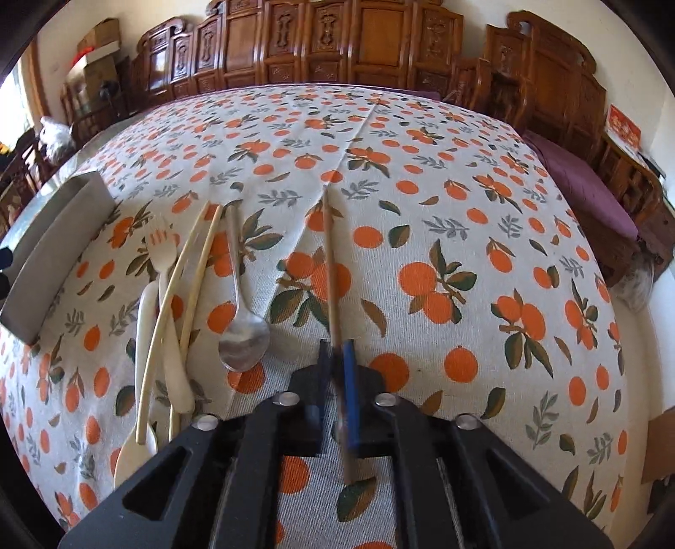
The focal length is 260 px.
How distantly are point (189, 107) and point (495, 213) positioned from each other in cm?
68.5

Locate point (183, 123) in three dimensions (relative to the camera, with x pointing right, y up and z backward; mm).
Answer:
(-298, 316, -370)

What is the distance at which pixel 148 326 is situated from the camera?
0.131 m

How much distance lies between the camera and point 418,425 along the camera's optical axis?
2.61 inches

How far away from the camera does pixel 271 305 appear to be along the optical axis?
0.146 m

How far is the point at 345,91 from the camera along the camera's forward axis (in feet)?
1.419

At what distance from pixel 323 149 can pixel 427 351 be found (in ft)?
0.756

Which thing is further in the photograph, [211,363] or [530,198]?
[530,198]

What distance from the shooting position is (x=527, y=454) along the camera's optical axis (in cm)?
9.0

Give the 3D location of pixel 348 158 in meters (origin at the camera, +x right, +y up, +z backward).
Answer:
(0.013, 0.130, -0.244)

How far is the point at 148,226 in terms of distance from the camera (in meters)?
0.190

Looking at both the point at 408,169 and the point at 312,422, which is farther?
the point at 408,169

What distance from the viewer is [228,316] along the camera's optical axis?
14.2cm

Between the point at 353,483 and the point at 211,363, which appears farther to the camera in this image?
the point at 211,363

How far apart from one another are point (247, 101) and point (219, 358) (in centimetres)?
52.0

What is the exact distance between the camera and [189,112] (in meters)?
0.418

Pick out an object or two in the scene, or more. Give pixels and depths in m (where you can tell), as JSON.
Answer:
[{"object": "brown chopstick", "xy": [331, 270], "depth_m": 0.161}, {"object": "bench", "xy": [580, 179]}]

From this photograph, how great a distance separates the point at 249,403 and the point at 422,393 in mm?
87
